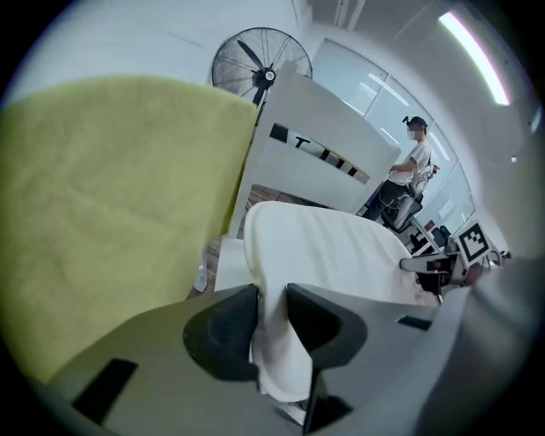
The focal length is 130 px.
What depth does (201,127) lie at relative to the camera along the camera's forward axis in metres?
0.104

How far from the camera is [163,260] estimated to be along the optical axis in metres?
0.141

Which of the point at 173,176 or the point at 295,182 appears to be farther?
the point at 295,182

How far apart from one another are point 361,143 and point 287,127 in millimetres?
176

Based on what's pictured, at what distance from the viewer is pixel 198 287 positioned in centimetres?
61.1

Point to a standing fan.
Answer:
(261, 64)

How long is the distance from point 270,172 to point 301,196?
10.4cm

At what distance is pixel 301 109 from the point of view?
7.24 inches

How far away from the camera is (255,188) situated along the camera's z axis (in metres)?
1.503

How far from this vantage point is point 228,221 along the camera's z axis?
33.7 cm

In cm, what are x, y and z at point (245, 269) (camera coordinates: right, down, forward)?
(-6.9, 13.3, 32.5)

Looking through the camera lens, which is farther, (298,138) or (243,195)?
(298,138)

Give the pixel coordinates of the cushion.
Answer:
(333, 248)

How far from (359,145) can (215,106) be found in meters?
0.293

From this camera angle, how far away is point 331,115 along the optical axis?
0.631ft

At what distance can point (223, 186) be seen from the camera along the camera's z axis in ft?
0.710

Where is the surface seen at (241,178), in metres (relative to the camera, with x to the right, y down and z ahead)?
(-0.064, -0.087, 0.261)

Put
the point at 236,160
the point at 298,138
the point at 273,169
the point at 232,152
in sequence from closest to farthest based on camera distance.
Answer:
1. the point at 232,152
2. the point at 236,160
3. the point at 273,169
4. the point at 298,138

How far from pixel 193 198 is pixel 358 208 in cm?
42.8
